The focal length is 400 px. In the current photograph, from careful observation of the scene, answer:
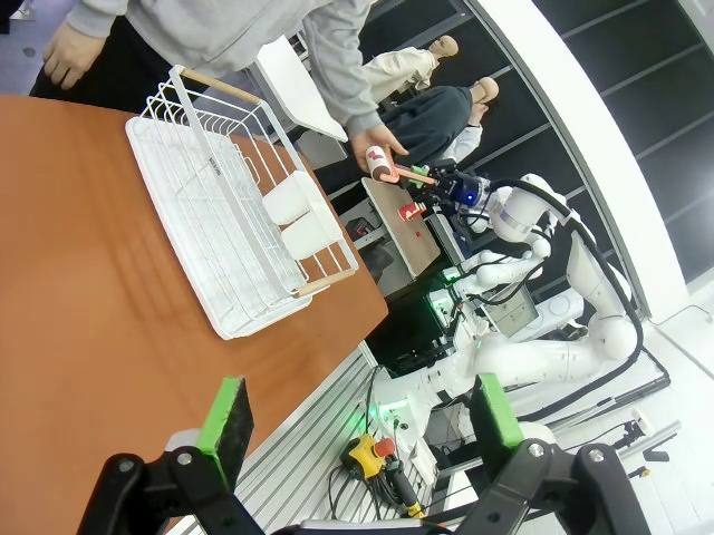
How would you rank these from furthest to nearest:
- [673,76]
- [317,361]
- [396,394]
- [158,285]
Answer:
[673,76], [396,394], [317,361], [158,285]

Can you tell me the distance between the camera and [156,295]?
19.46 inches

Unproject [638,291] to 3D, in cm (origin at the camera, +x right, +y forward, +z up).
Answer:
(314.4, 374.8, -20.0)

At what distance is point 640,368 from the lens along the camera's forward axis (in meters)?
3.026

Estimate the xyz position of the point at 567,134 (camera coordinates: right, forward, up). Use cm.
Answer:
(213.3, 355.2, 141.1)

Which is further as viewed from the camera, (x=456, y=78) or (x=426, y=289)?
(x=456, y=78)

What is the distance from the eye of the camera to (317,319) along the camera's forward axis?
829mm

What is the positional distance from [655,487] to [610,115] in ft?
11.302

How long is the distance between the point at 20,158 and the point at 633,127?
4.633 m

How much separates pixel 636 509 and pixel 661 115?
475.5cm

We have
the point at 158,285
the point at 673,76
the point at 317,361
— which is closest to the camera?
the point at 158,285

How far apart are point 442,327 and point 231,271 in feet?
5.534

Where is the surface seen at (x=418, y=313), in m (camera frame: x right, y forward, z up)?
(0.348, 2.240, -0.225)

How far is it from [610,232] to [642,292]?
0.785 metres

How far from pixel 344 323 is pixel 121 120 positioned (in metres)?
0.635

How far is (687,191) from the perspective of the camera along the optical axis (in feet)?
10.841

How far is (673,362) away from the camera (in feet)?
9.358

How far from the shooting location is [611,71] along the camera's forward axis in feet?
10.555

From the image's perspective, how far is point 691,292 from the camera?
3.478 meters

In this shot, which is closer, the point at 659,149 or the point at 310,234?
the point at 310,234

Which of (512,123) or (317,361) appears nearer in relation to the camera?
(317,361)

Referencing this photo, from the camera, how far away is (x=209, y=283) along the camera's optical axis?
0.577 metres

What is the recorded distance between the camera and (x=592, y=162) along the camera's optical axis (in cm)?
352.7
